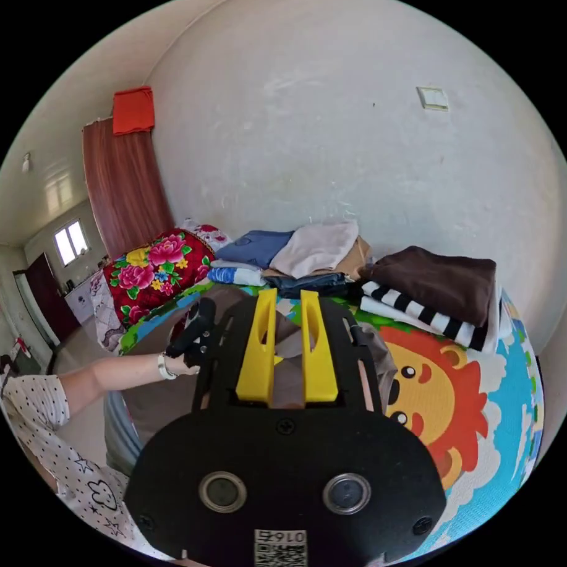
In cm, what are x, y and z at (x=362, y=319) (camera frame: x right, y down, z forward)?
(24.3, 10.8, 49.6)

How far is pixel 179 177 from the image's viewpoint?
4.334 ft

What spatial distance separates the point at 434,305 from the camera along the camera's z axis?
34.5cm

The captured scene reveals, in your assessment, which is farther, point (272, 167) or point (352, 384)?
point (272, 167)

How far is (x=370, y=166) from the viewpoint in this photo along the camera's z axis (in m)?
0.62

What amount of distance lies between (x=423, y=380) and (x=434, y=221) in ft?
2.25

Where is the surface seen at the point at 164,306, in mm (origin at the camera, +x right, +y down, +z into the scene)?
(-686, 127, 871)

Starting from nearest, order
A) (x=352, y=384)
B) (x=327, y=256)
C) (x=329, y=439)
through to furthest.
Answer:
(x=329, y=439), (x=352, y=384), (x=327, y=256)

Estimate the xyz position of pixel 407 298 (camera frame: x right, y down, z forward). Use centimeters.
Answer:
(33.6, 3.8, 40.4)

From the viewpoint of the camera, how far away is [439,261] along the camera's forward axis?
468 mm

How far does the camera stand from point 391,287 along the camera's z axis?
1.503ft

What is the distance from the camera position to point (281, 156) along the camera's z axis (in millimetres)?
814

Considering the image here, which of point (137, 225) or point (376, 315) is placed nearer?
point (376, 315)

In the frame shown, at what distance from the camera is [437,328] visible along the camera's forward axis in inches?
12.62

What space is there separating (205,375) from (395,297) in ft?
1.63

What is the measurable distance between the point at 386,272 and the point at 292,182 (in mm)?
704

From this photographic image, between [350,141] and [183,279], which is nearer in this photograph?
[350,141]

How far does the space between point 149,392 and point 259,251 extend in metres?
0.75

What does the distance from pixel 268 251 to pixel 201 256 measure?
552 millimetres

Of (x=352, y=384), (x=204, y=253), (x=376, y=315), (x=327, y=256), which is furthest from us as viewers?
(x=204, y=253)

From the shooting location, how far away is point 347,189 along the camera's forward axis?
74.2cm

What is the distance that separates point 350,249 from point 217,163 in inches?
43.62

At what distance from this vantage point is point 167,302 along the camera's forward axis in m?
0.92
